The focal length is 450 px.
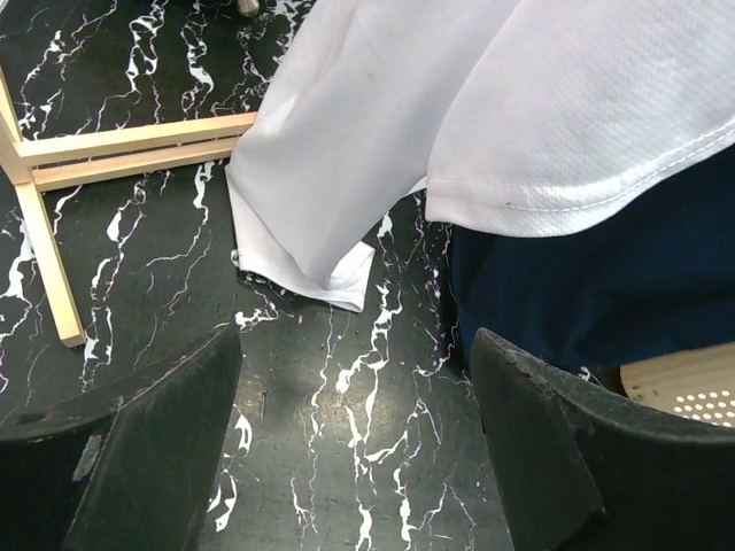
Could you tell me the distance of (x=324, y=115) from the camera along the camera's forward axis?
0.921ft

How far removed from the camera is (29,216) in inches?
12.72

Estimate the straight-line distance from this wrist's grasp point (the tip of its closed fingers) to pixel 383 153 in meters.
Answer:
0.14

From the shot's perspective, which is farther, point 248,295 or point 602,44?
point 248,295

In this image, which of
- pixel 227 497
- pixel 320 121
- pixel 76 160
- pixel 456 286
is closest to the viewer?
pixel 320 121

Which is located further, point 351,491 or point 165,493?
point 351,491

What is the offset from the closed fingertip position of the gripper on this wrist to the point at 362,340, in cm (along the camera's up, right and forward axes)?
(-3.5, 0.5, 24.6)

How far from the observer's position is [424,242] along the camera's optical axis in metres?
0.46

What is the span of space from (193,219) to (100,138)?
3.61 inches

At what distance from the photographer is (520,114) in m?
0.13

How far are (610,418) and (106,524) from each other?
0.08 m

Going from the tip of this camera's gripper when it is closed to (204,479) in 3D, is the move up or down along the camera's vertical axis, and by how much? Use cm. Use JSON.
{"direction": "down", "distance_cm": 3.3}

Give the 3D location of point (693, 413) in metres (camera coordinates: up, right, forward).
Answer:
(-0.123, 0.303, 0.403)

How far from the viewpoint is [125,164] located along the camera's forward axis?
0.37m

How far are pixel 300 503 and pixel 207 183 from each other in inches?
10.98

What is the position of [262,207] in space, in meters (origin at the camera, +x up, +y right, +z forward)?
(0.061, -0.082, 0.382)

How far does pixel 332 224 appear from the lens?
0.31 m

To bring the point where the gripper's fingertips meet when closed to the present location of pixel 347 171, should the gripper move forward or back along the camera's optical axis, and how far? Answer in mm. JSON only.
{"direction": "forward", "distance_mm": 139}

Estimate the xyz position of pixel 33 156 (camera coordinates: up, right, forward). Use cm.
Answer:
(8.7, -23.1, 31.5)

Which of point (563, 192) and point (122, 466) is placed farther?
point (563, 192)

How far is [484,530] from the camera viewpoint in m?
0.36

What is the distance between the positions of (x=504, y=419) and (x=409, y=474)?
27.9 cm

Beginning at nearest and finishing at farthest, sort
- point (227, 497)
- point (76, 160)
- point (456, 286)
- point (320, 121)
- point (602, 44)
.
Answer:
point (602, 44), point (320, 121), point (227, 497), point (76, 160), point (456, 286)

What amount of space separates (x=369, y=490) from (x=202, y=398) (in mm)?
274

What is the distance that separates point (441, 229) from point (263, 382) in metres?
0.24

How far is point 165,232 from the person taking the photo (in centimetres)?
37.5

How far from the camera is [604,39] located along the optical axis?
117mm
